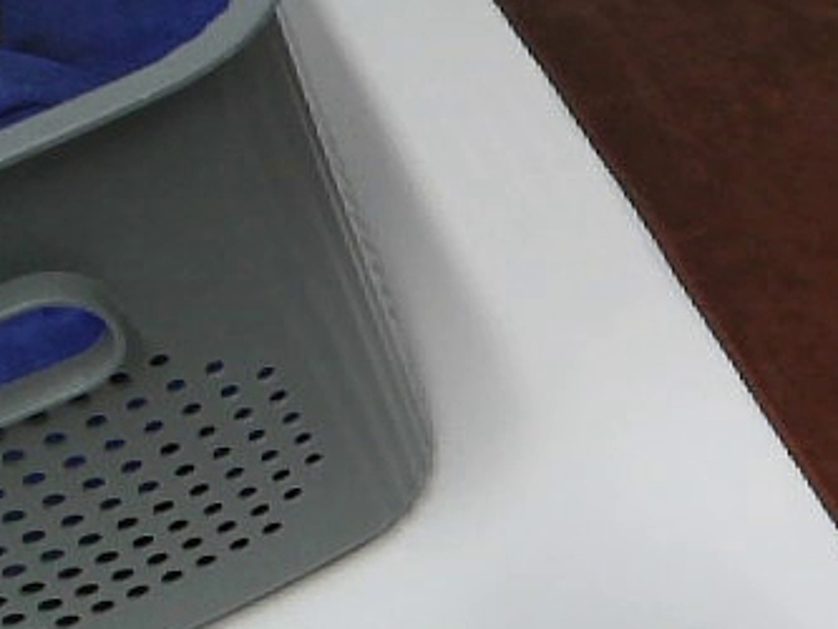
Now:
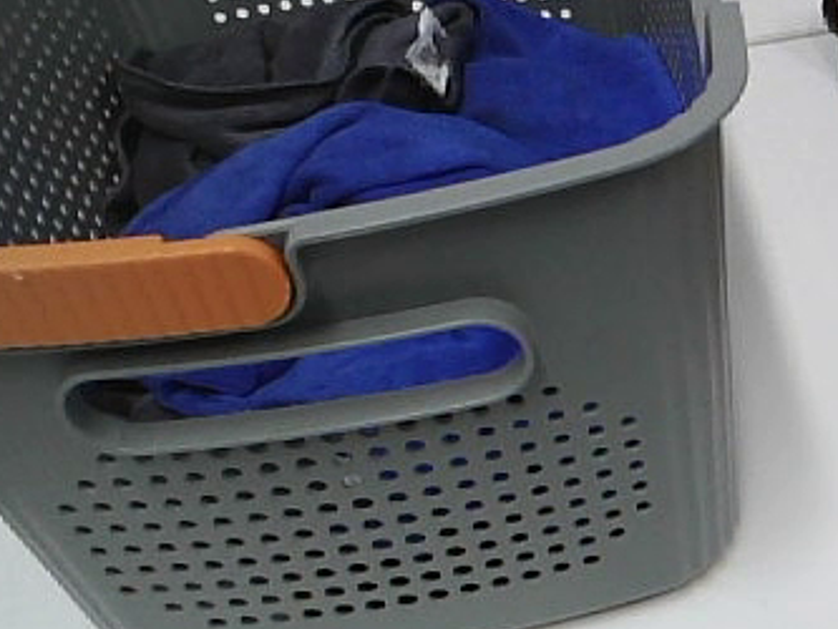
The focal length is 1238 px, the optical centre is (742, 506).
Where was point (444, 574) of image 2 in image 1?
[102, 585]
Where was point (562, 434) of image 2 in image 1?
[190, 404]
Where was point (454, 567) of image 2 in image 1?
[111, 574]
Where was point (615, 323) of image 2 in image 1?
[212, 270]
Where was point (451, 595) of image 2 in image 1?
[119, 603]
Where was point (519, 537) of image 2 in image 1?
[178, 524]
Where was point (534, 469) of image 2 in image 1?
[170, 449]
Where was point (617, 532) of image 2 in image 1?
[293, 492]
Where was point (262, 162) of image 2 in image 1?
out of view
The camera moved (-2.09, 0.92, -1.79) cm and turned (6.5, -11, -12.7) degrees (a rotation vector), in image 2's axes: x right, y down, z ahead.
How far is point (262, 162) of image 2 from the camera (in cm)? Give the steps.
In image 1: out of view, so can't triangulate
Depth by eye ≈ 49.7 cm
